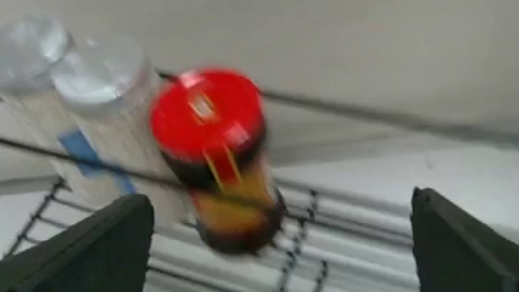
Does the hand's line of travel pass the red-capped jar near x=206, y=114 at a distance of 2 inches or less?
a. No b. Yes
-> a
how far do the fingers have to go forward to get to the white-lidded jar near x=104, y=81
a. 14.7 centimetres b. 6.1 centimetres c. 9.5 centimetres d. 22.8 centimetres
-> a
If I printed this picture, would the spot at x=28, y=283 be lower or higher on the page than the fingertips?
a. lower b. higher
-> a
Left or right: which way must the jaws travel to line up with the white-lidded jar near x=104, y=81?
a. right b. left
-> b
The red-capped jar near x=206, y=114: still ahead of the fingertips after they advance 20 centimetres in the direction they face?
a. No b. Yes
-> a
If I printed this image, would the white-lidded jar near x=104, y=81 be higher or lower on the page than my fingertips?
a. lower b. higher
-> b
